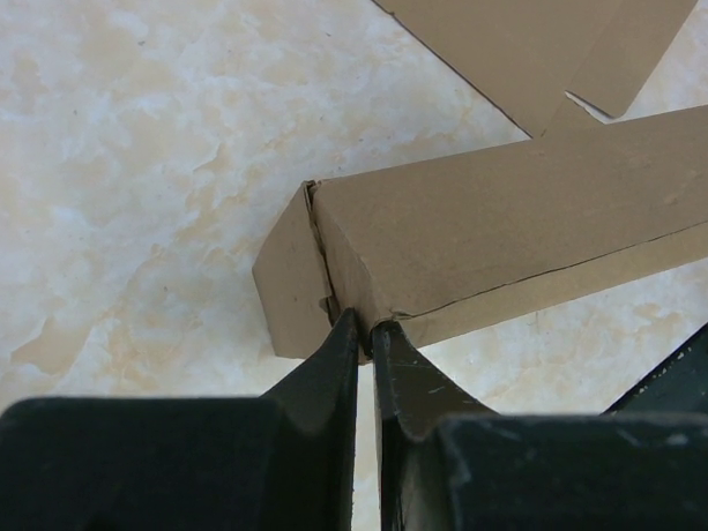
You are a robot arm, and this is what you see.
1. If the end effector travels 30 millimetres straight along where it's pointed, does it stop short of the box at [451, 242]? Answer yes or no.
no
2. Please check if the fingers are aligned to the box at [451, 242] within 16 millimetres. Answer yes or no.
no
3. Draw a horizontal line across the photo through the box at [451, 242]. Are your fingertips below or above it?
below
